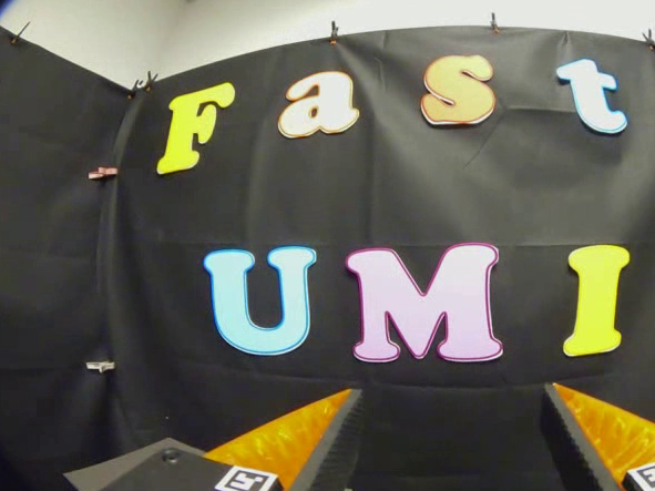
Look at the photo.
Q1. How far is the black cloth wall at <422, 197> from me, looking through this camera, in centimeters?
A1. Estimated at 80.5 centimeters.

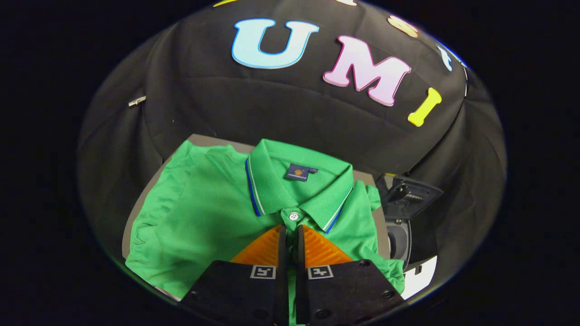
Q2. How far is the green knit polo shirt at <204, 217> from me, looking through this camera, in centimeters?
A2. Estimated at 14.6 centimeters.

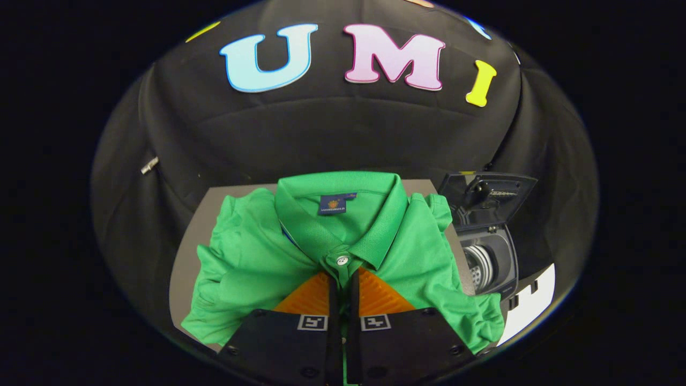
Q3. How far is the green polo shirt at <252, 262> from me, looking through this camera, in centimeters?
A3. Estimated at 15.6 centimeters.

